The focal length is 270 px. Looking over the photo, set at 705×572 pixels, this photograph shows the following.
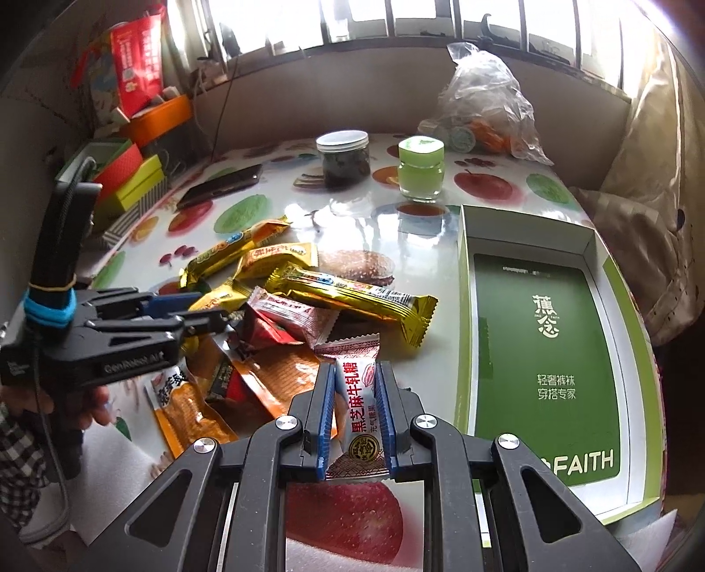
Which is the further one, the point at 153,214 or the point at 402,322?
the point at 153,214

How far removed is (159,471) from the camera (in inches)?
5.10

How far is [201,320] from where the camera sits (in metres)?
0.163

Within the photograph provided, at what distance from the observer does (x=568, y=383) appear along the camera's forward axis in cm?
13.3

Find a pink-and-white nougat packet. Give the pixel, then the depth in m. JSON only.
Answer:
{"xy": [359, 414], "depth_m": 0.103}

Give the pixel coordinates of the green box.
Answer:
(463,308)

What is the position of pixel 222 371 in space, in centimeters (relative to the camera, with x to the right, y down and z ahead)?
(-8.9, 4.9, 16.7)

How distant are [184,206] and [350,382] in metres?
0.449

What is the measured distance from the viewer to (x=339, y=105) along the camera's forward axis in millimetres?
478

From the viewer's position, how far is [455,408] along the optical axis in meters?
0.144

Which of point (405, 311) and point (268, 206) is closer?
point (405, 311)

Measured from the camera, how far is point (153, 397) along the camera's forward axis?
0.170 m

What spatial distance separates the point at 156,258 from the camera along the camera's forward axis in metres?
0.298

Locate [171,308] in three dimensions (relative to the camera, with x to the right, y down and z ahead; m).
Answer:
(-0.144, 0.007, 0.182)

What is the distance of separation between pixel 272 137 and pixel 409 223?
1.605 feet

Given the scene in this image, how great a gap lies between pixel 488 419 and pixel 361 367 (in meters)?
0.088

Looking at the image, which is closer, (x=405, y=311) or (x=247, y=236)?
(x=405, y=311)

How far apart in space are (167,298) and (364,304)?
0.156 meters

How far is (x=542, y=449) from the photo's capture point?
0.113m
